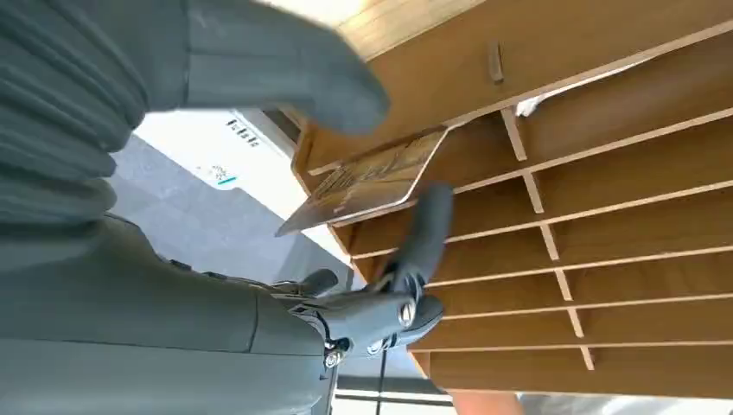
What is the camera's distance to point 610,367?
202 millimetres

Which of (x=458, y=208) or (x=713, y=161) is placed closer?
(x=713, y=161)

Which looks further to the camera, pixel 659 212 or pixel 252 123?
pixel 252 123

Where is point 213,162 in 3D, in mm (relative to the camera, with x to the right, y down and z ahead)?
(-107, -33, 261)

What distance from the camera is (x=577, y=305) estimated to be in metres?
0.18

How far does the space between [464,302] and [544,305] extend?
4.3 cm

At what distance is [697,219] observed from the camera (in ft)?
0.49

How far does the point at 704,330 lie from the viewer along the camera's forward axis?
16.6cm

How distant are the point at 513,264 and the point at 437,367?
0.11 metres

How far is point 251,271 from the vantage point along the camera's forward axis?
2.52 m

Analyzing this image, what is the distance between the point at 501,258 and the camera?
185 millimetres

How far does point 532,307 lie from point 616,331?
4.2cm

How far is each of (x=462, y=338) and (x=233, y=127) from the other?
0.19 meters

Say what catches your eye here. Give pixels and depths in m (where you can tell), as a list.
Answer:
- rack [606,216]
- card [372,176]: 0.141 m

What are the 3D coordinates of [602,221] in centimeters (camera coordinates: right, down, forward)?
(10.8, 0.5, 17.0)

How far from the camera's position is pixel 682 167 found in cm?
13.8

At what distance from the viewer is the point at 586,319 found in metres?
0.20

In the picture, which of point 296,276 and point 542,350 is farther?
point 296,276
